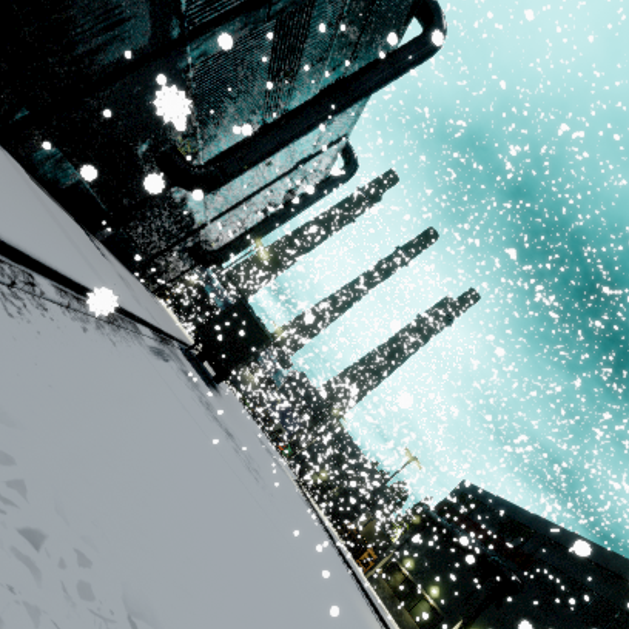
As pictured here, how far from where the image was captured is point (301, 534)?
16.3 m

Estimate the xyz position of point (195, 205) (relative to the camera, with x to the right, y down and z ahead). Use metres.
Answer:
(-5.71, -5.20, 24.48)

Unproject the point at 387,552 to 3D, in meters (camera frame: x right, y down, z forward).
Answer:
(5.75, 18.61, 37.41)

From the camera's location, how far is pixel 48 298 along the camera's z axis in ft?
21.3

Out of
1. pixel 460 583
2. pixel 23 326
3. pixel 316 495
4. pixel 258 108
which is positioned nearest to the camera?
pixel 23 326

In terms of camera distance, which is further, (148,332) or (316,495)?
(316,495)

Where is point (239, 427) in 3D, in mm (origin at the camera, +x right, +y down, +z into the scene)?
(-3830, 5933, 25646)

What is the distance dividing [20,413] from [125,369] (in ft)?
15.9

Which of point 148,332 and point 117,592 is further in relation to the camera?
point 148,332

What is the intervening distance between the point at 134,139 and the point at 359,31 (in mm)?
9571

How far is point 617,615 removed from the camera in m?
21.0

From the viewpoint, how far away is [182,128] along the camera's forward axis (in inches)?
328

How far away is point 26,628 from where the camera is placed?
2080 mm

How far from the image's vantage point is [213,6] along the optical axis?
12286 millimetres

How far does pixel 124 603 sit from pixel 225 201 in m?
25.5

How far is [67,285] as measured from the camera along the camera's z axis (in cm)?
787

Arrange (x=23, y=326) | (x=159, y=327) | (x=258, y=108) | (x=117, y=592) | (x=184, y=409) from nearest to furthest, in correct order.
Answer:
(x=117, y=592), (x=23, y=326), (x=184, y=409), (x=159, y=327), (x=258, y=108)

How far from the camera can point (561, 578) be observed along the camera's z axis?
2482 cm

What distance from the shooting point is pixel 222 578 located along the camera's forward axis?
5.04 metres

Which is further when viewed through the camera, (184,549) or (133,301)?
(133,301)

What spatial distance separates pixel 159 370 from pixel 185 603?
8782 millimetres

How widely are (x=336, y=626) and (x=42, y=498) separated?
342 inches

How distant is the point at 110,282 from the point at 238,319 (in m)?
12.7
